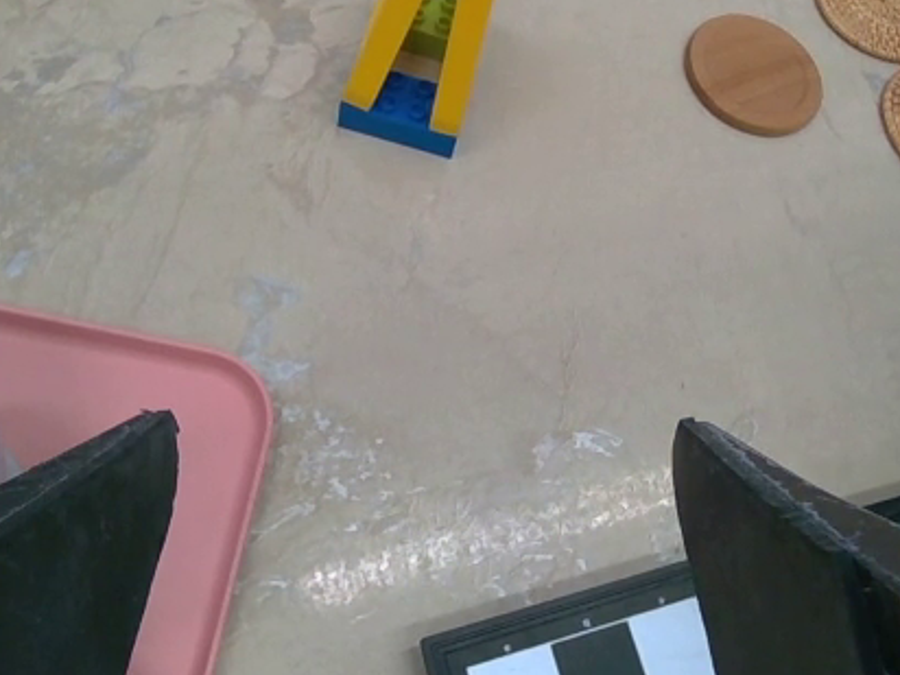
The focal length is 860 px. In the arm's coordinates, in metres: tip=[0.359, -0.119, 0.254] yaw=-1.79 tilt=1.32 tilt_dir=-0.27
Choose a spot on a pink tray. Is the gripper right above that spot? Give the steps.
Pink tray: pixel (60, 379)
Going straight down, the gripper lands at: (351, 613)
Gap right in the picture ≈ -0.132 m
Gap up in the picture ≈ 0.093 m
Picture right, in the arm's axes = (cos(yaw), sin(yaw)) = (cos(-1.79), sin(-1.79)) = (-0.217, -0.976)
Picture up, in the arm's axes = (-sin(yaw), cos(yaw)) = (0.976, -0.217)
Move = gap right × picture right + gap up × picture up = -0.132 × (-0.217, -0.976) + 0.093 × (0.976, -0.217) = (0.119, 0.109) m
Target = tip + move = (0.359, -0.119) + (0.119, 0.109) = (0.478, -0.010) m
Distance to move = √(0.119² + 0.109²) = 0.161 m
Lined up (within 0.02 m)? 0.161 ≥ 0.02, so no
